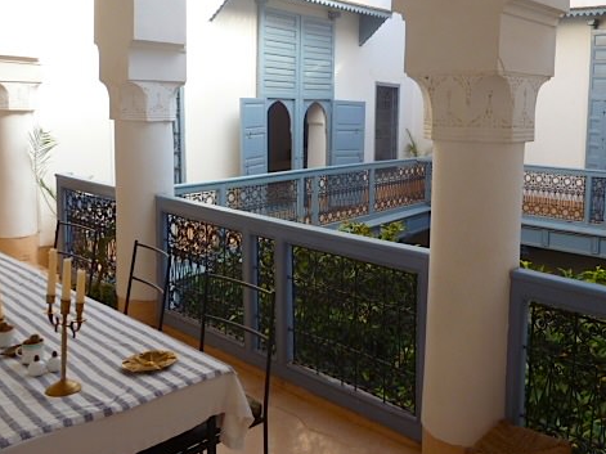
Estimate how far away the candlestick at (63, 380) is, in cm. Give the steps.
Endpoints: (69, 300), (52, 397)
Actual size ≈ 28.9 cm
Apparent size = √((69 − 52)² + (397 − 300)²) = 98 px
Focal length ≈ 590 px
Distance = focal length × actual size ÷ apparent size = 590 × 28.9 ÷ 98 = 174.0 cm
